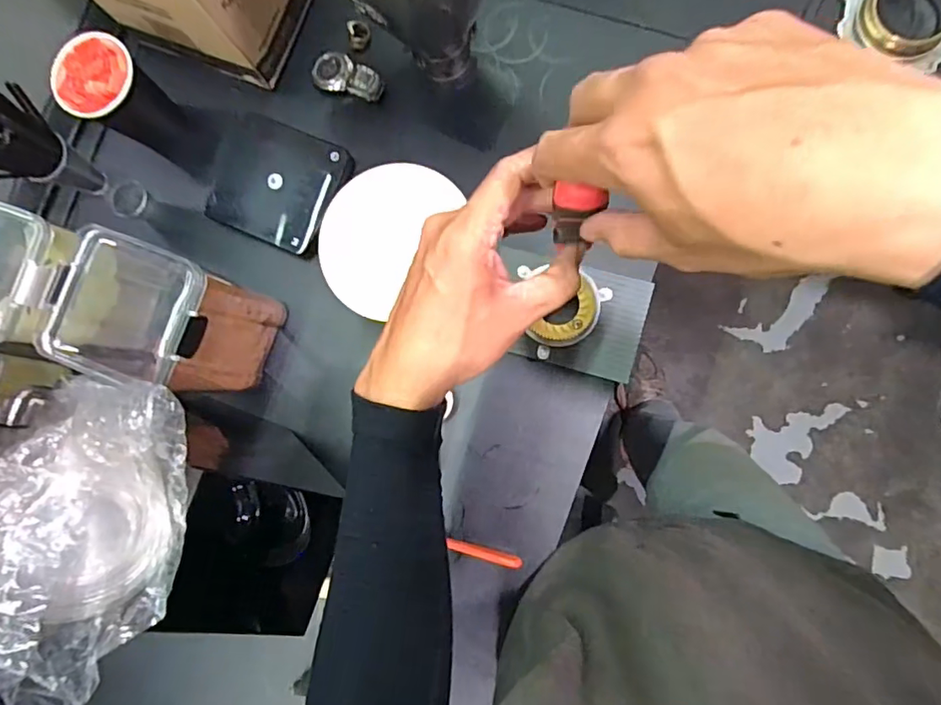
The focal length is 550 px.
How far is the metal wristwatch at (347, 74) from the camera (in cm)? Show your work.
Opposite edges: (311, 69), (384, 87)
Physical span ≈ 7.7 cm
Span in the image = √((384 − 311)² + (87 − 69)²) = 75 px
Depth = focal length × physical span / span in the image = 550 × 7.7 / 75 = 56.5 cm
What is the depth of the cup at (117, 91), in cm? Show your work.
Opposite edges: (64, 43), (169, 148)
Physical span ≈ 15.0 cm
Span in the image = √((169 − 64)² + (148 − 43)²) = 148 px
Depth = focal length × physical span / span in the image = 550 × 15.0 / 148 = 55.7 cm
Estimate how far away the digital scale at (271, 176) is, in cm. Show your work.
Opposite edges: (218, 142), (337, 192)
Physical span ≈ 13.3 cm
Span in the image = √((337 − 218)² + (192 − 142)²) = 129 px
Depth = focal length × physical span / span in the image = 550 × 13.3 / 129 = 56.7 cm
